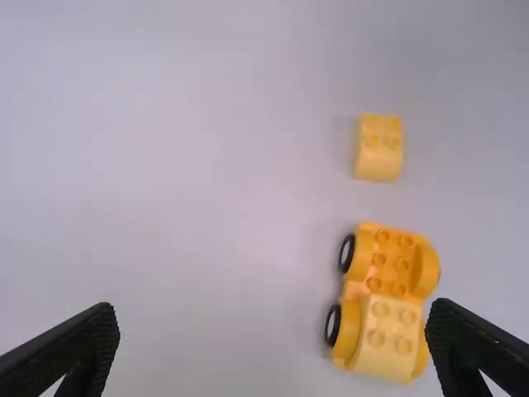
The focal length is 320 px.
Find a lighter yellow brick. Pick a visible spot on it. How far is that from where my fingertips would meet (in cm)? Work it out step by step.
Where the fingertips would meet: at (273, 318), depth ~ 9.5 cm
Lighter yellow brick: at (387, 335), depth ~ 18.5 cm
Ahead = object depth - fingertip depth = 18.5 - 9.5 = 9.0 cm
Right of the fingertips ~ 6.6 cm
Down from the fingertips ~ 4.3 cm
Straight-line distance = sqrt(ahead**2 + right**2 + down**2) = sqrt(9.0**2 + 6.6**2 + 4.3**2) = 12.0 cm
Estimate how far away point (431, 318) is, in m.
0.092
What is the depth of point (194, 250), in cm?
23.3
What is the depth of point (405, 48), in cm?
28.7
